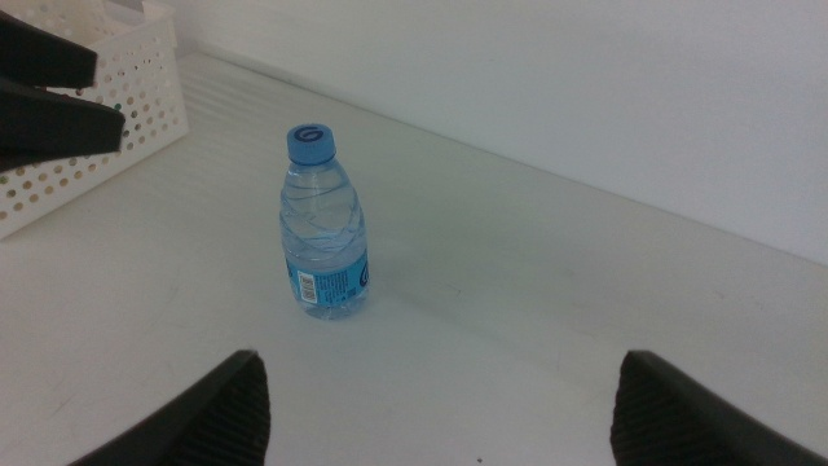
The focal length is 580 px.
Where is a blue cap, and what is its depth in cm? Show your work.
Location: (312, 149)
Edges: (287, 144), (334, 144)
Size in the image = 334 - 287 = 47 px
Real size ≈ 3.1 cm
Distance from the camera = focal length * real size / size in the image = 580 * 3.1 / 47 = 38.3 cm
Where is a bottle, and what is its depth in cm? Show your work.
Location: (320, 215)
Edges: (281, 225), (363, 217)
Size in the image = sqrt((363 - 281)^2 + (225 - 217)^2) = 82 px
Real size ≈ 6.0 cm
Distance from the camera = focal length * real size / size in the image = 580 * 6.0 / 82 = 42.4 cm
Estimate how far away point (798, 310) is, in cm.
49.8
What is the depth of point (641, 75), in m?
0.53
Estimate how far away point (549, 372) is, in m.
0.45
